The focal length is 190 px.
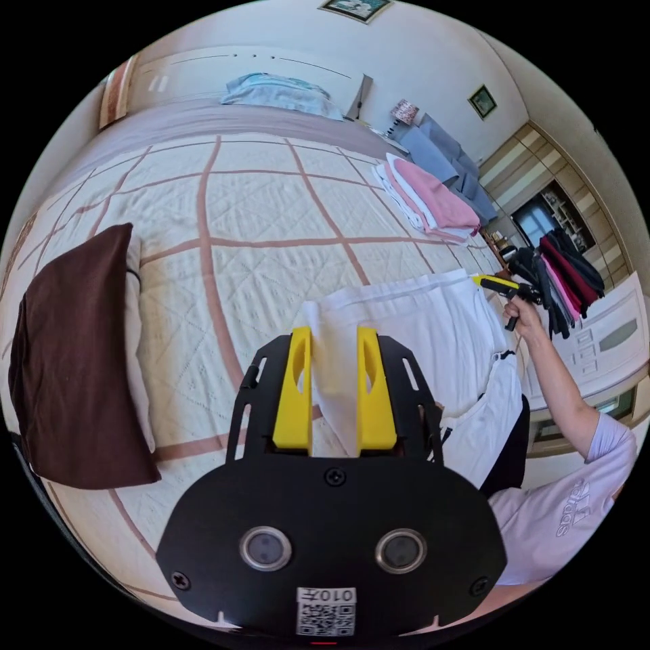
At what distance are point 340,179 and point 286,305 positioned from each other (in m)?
0.397

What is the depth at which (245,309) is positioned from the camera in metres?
0.188

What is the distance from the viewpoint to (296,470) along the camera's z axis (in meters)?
0.048

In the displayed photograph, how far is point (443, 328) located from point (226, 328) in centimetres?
33.3

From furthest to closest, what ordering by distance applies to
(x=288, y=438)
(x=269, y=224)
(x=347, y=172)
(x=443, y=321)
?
(x=347, y=172), (x=443, y=321), (x=269, y=224), (x=288, y=438)

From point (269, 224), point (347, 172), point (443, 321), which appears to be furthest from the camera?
point (347, 172)

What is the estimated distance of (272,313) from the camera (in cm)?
19.8

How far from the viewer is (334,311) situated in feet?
0.749

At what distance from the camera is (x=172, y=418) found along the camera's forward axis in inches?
4.91

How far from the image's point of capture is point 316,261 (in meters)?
0.248

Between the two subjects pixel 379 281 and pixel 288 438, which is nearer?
pixel 288 438

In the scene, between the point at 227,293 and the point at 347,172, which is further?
the point at 347,172

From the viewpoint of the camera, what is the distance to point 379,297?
0.875 ft

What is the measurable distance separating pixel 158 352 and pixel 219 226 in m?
0.177

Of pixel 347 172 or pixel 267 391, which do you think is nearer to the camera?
pixel 267 391

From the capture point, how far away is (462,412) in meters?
0.249

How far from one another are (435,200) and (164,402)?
625 millimetres

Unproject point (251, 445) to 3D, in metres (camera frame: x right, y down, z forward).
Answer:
(-0.028, 0.042, 0.059)

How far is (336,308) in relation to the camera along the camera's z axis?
0.759 feet

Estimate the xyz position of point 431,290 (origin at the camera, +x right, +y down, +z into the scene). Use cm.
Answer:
(20.1, -8.0, 33.2)

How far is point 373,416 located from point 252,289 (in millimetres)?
182

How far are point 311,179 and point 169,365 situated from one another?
16.52 inches

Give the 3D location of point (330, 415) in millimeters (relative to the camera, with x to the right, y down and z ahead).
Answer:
(2, 85, 181)
